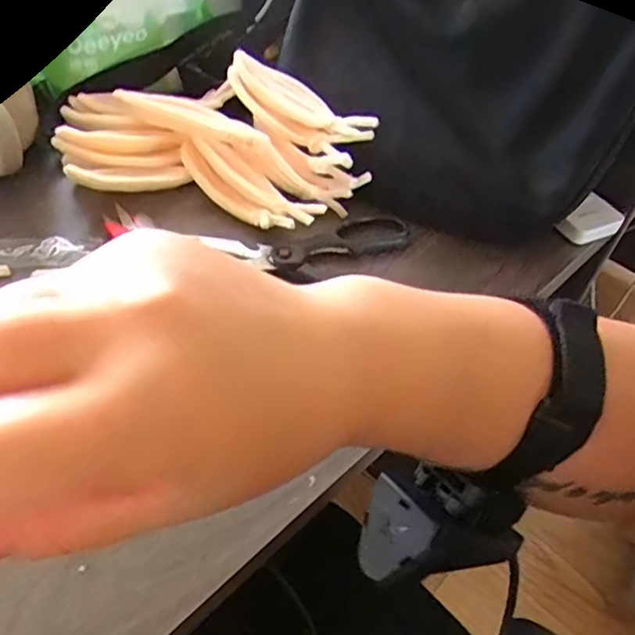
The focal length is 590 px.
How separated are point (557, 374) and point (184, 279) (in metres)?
0.146

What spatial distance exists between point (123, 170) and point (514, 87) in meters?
0.332

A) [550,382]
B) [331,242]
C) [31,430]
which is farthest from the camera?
[331,242]

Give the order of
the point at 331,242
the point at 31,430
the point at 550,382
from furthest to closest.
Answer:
the point at 331,242, the point at 550,382, the point at 31,430

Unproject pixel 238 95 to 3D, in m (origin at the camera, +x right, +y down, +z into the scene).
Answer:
(-0.068, -0.192, 0.508)

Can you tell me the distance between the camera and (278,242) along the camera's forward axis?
1.477ft

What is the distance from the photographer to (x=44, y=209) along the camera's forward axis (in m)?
0.500

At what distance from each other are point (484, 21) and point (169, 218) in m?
0.307

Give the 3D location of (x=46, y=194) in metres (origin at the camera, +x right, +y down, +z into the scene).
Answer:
(-0.234, -0.106, 0.507)

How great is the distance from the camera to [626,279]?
6.097ft

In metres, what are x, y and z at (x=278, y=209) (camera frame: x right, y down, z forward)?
(-0.031, -0.086, 0.470)

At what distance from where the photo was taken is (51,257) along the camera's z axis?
429 millimetres

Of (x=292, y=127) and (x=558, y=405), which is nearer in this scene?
(x=558, y=405)

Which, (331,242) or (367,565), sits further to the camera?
(331,242)

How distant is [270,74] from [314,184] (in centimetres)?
10.8

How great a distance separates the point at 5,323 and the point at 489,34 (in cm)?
47.9

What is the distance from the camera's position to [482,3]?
1.562 feet

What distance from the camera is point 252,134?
47.4 centimetres

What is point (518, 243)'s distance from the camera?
54.9 centimetres

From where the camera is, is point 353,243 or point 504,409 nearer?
point 504,409

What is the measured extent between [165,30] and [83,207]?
0.201 m

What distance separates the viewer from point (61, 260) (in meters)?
0.431

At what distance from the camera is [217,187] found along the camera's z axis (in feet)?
1.599
